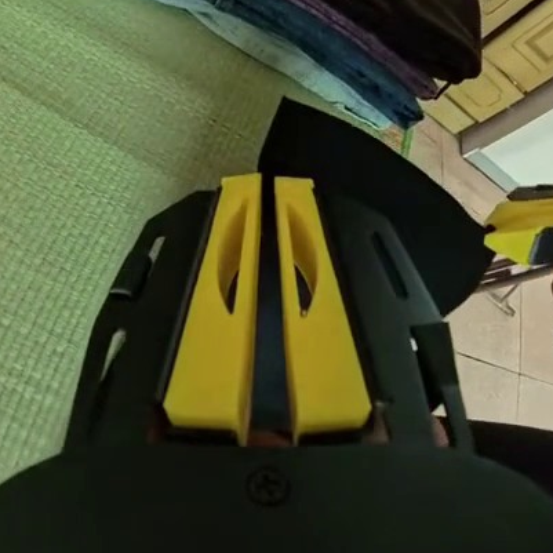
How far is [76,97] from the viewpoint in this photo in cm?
45.6

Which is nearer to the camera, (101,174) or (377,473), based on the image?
(377,473)

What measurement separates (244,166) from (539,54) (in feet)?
6.745

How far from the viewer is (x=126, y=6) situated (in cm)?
50.7

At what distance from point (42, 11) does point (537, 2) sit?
205.5 cm

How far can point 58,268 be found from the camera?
426 mm

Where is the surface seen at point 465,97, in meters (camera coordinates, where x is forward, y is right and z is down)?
(2.049, 1.186, -1.055)

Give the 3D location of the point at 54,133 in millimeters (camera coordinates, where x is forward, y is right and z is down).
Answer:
(437, -296, -178)

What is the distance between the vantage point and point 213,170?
540mm

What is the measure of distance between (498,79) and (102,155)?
228.0 cm

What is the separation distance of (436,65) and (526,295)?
8.264ft

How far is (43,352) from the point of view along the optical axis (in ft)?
1.329

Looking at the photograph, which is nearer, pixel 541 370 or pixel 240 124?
pixel 240 124

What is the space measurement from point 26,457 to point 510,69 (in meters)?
2.496

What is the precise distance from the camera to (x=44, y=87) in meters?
0.434

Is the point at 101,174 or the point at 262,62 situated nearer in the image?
the point at 101,174

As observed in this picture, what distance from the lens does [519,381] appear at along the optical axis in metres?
2.304

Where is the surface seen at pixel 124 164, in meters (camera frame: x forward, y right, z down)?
(0.480, -0.205, -0.144)

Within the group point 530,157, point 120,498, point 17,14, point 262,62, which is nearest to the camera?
point 120,498

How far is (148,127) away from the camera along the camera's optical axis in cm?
50.5

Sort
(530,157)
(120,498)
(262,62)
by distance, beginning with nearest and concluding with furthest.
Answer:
1. (120,498)
2. (262,62)
3. (530,157)

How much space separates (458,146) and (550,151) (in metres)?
0.654

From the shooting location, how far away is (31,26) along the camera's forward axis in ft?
1.396
